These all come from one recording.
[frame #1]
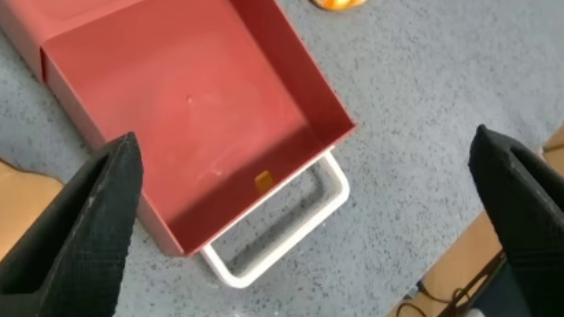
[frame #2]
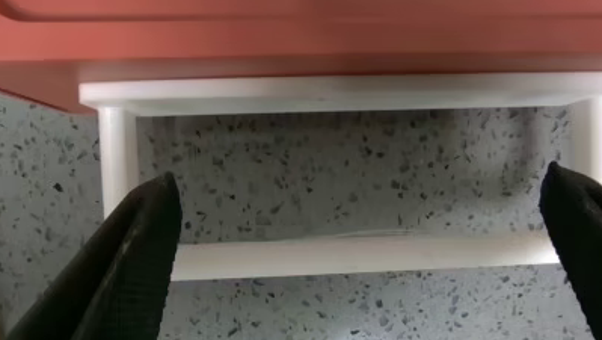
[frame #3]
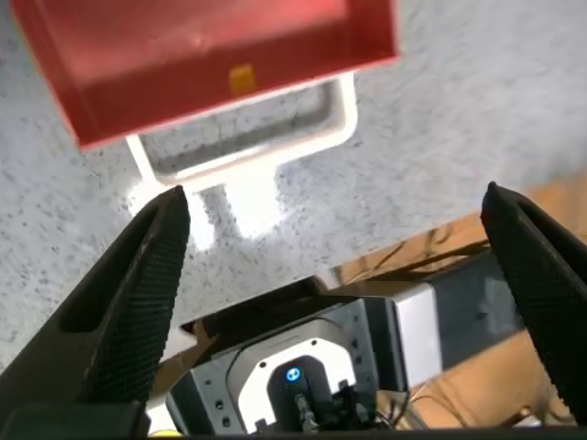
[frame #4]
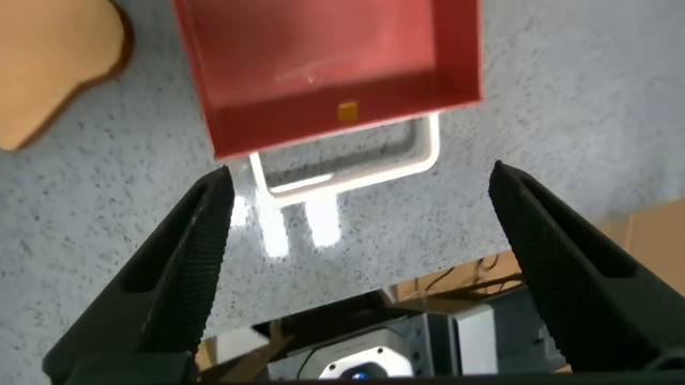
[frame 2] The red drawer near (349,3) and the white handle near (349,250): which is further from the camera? white handle
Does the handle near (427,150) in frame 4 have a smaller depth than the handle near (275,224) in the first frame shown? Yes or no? yes
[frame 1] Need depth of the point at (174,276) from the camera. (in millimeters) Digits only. 360
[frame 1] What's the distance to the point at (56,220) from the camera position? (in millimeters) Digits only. 85
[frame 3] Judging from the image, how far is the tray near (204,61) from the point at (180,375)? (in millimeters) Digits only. 305
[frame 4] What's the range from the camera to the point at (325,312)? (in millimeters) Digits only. 445
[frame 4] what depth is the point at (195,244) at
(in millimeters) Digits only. 87
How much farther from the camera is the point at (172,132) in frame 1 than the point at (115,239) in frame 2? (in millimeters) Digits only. 293
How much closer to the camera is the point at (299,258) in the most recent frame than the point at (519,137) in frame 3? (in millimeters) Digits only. 71
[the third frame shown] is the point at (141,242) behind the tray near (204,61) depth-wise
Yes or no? no
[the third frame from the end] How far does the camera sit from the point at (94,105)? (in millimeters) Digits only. 133
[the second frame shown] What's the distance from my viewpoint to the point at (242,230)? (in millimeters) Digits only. 181
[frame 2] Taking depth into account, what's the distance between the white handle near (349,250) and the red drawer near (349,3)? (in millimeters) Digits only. 66
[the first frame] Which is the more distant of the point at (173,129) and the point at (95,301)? point at (173,129)
